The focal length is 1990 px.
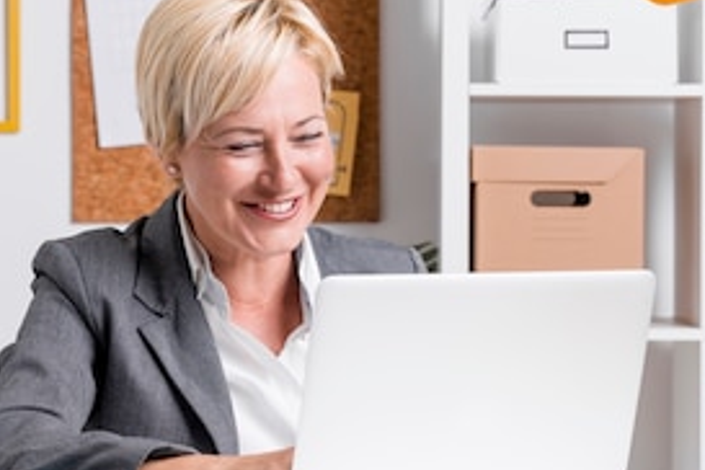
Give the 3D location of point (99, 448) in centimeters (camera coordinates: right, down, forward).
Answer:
(-24, 20, 191)

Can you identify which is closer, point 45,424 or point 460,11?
point 45,424

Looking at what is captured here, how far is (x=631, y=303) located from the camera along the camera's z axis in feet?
5.77

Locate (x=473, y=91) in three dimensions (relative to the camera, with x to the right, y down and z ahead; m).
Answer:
(0.20, -0.24, 3.27)

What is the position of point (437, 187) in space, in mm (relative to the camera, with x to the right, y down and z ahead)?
(155, -87, 3636)

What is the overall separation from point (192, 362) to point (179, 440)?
0.29 ft

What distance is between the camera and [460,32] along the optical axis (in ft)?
10.7

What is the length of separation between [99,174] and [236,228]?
1369mm

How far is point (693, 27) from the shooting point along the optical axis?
3393 mm

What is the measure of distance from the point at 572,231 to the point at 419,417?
5.42 feet

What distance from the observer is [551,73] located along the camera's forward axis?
3.29 m

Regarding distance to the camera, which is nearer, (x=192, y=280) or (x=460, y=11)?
(x=192, y=280)

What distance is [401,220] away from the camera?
3638 mm

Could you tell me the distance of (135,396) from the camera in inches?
87.0

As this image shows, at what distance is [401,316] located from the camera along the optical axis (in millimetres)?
1649

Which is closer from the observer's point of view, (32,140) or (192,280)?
(192,280)

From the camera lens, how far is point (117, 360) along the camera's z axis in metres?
2.22

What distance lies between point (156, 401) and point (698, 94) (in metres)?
1.39

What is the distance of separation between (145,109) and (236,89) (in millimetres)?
135

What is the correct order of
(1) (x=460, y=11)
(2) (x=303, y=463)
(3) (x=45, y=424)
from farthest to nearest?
1. (1) (x=460, y=11)
2. (3) (x=45, y=424)
3. (2) (x=303, y=463)

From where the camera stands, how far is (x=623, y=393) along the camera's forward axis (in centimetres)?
179

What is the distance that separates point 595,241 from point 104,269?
4.09 ft

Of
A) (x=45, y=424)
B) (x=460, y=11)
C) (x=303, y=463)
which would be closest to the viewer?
(x=303, y=463)
